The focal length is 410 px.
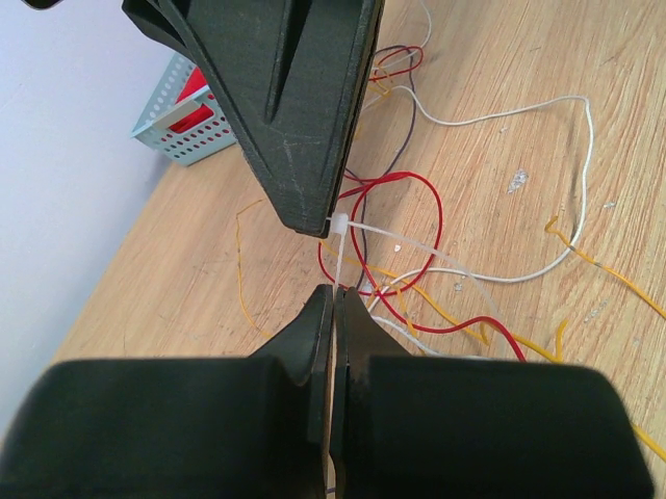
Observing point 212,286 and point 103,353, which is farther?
point 103,353

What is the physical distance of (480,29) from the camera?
13.24 inches

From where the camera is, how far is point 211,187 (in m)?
0.499

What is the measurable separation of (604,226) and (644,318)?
0.050m

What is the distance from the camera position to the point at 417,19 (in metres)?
0.403

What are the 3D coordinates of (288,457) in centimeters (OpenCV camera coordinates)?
(-0.5, 2.5, 4.9)

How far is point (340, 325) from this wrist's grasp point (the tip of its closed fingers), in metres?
0.049

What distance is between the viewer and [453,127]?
300mm

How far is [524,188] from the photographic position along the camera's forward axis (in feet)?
0.783

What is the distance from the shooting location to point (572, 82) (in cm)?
25.5

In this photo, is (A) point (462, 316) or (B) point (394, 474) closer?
(B) point (394, 474)

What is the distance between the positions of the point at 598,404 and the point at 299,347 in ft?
0.205

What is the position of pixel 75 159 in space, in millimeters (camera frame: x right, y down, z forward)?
(-364, -128, 570)

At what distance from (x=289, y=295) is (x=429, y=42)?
263mm

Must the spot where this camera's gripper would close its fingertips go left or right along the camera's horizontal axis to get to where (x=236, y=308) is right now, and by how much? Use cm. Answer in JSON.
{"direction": "left", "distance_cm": 7.6}

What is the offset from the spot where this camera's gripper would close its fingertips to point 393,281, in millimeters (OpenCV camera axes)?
(45, 2, 112)

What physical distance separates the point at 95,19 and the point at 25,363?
1.601 ft

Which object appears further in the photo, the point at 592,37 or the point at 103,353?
the point at 103,353

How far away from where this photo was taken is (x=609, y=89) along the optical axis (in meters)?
0.237

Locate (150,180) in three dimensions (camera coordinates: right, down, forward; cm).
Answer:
(-29.4, -11.2, 65.0)

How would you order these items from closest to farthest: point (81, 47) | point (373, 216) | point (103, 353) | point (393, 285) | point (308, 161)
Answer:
point (308, 161) < point (393, 285) < point (373, 216) < point (103, 353) < point (81, 47)

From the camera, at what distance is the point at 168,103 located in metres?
0.584

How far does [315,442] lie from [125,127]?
2.220 feet

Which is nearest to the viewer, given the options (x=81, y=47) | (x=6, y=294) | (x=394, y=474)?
(x=394, y=474)

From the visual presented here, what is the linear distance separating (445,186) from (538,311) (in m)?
0.109

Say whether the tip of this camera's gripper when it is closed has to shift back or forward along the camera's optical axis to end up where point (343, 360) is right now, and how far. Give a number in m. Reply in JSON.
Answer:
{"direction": "back", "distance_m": 0.072}

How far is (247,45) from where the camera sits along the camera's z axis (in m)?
0.103
